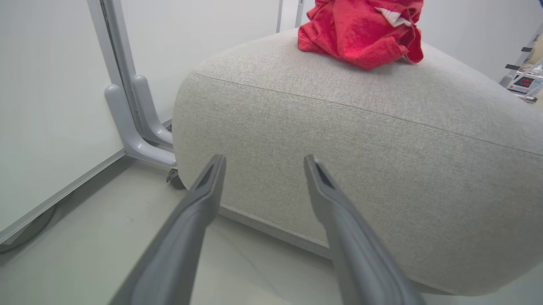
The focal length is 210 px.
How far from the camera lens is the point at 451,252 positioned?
9.44 inches

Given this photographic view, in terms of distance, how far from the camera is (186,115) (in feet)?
1.023

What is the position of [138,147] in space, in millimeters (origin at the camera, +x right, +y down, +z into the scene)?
(-353, 6, 539)

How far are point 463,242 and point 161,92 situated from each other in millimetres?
719

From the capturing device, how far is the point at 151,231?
439 mm

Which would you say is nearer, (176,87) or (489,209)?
(489,209)

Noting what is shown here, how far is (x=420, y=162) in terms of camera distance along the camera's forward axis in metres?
0.216

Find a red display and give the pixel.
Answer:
[526,83]

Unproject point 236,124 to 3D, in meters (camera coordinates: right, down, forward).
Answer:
(-0.048, -0.028, 0.275)

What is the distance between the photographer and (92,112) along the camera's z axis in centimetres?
43.3

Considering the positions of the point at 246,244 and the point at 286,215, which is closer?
the point at 286,215

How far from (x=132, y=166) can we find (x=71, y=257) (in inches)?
10.42

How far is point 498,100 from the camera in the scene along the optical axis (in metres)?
0.239

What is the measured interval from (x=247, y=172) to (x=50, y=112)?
0.388m

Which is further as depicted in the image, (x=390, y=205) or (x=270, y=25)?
(x=270, y=25)

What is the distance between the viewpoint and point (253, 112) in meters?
0.265

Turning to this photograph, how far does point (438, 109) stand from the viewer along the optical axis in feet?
0.731

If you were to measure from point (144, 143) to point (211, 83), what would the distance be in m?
0.379

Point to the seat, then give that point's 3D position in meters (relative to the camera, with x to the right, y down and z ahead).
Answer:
(339,140), at (0.077, -0.006, 0.238)
